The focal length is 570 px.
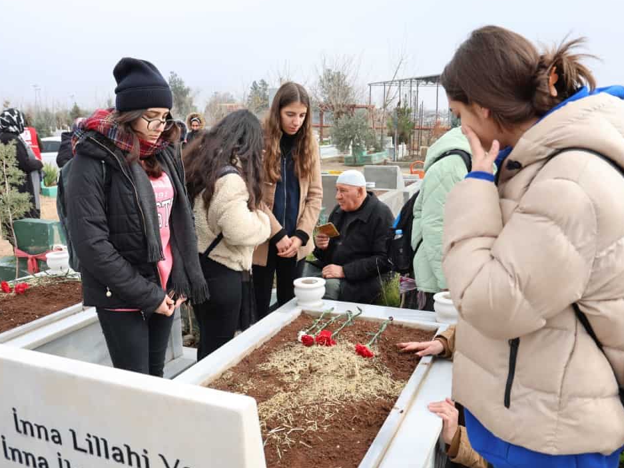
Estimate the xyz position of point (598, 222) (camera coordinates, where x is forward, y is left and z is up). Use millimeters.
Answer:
(1026, -508, 21)

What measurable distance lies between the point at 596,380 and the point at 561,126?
50 centimetres

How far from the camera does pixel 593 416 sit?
3.73 ft

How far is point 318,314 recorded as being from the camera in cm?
274

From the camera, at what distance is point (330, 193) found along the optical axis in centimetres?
879

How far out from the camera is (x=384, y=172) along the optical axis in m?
9.83

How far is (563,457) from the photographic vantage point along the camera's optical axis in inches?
46.8

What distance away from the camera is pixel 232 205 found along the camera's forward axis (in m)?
2.66

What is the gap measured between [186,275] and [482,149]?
1.54 meters

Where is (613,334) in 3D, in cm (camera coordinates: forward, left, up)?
(110, -58, -19)

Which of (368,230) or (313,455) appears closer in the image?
(313,455)

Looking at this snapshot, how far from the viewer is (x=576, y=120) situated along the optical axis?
1072mm

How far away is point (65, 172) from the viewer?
2106mm

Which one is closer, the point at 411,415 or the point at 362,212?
the point at 411,415

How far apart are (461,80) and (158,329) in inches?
66.0

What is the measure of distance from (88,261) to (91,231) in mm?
117

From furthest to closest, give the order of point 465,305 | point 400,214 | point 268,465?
point 400,214 → point 268,465 → point 465,305

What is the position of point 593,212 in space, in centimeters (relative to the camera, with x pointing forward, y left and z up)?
(102, -50, 4)

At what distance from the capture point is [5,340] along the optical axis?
2.64 meters

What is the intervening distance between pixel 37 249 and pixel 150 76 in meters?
3.04

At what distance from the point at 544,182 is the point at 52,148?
21.9 meters

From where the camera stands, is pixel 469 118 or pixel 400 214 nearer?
pixel 469 118

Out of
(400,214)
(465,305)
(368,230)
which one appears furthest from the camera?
(368,230)
